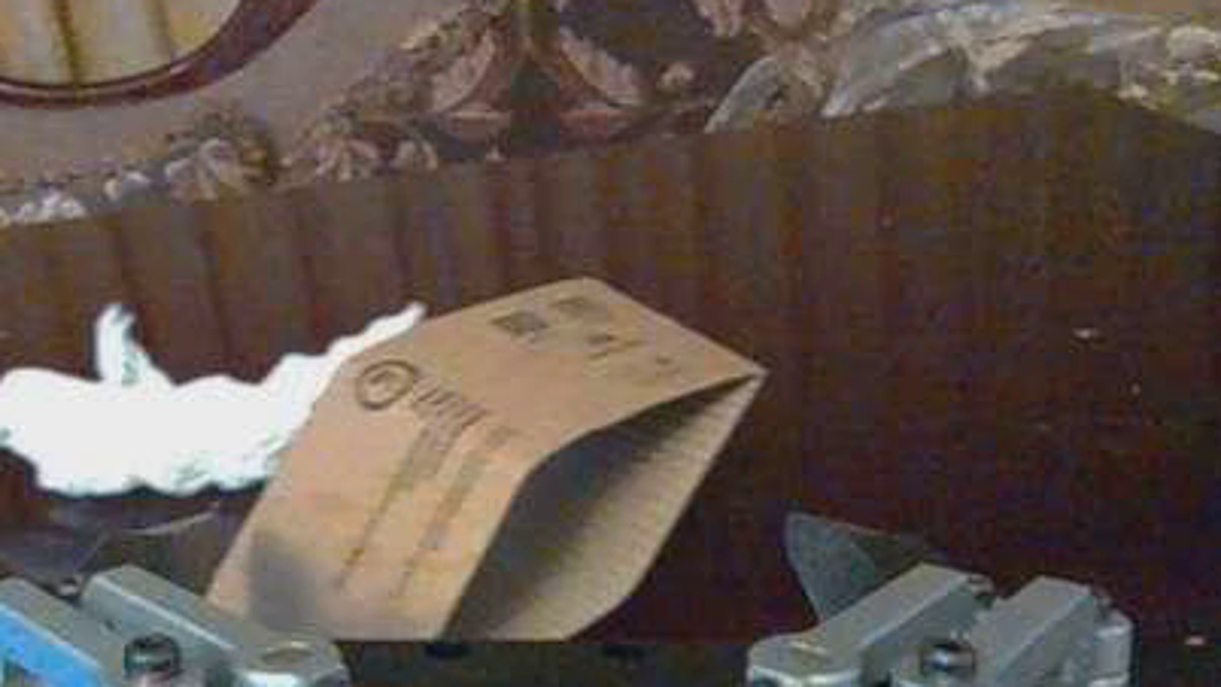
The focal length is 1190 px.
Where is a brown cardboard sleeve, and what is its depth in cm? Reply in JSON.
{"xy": [511, 457], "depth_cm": 20.7}
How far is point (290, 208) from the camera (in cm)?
52.7
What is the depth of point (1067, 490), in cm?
25.5
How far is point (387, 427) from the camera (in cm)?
22.5
